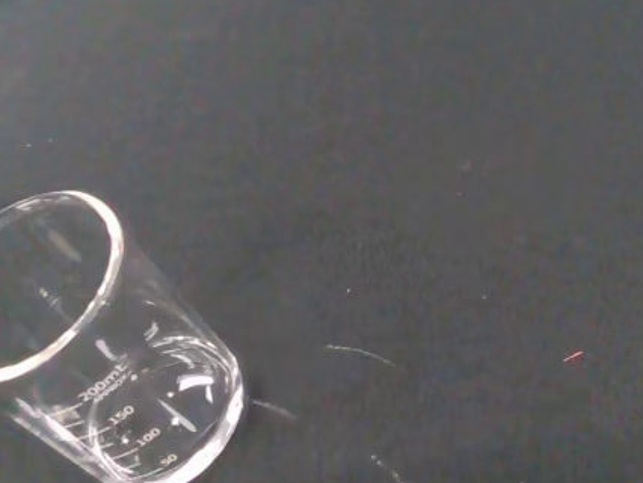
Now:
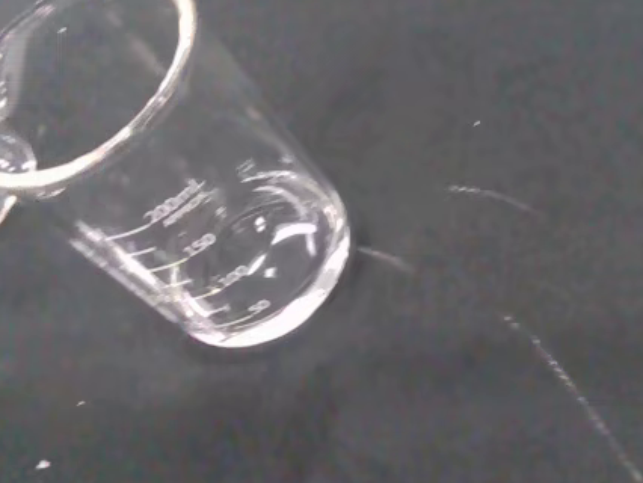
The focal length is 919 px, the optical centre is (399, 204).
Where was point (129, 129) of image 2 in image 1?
[72, 331]
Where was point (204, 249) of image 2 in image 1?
[125, 418]
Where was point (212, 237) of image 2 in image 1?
[131, 408]
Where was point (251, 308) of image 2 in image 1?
[162, 462]
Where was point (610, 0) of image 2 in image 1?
[449, 189]
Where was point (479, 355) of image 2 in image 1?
out of view
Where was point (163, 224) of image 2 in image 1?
[93, 401]
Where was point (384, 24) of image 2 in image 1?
[269, 205]
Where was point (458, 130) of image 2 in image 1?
[332, 297]
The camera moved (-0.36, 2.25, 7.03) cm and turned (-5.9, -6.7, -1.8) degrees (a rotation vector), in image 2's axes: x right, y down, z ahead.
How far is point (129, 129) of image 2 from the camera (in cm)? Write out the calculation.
In image 1: (72, 331)
Lens distortion: small
With the camera's turn undone = (72, 331) rotated by (5.9, 6.7, 1.8) degrees = (189, 225)
Shift in y = 225 - 129 = 96 px
Pixels from centre = 225 - 204 = 21 px
Depth = (focal length * move down - pixels from centre * move ahead) / shift = (919 * 2.25 - 21 * 7.03) / 96 = (2067.75 - 147.63) / 96 = 1920.12 / 96 = 20.0 cm
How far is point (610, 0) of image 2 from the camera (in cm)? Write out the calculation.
In image 1: (449, 189)
Lens distortion: small
With the camera's turn undone = (449, 189) rotated by (5.9, 6.7, 1.8) degrees = (561, 96)
Shift in y = 96 - 0 = 96 px
Pixels from centre = 96 - 204 = -108 px
Depth = (focal length * move down - pixels from centre * move ahead) / shift = (919 * 2.25 - (-108) * 7.03) / 96 = (2067.75 - (-759.24)) / 96 = 2826.99 / 96 = 29.4 cm
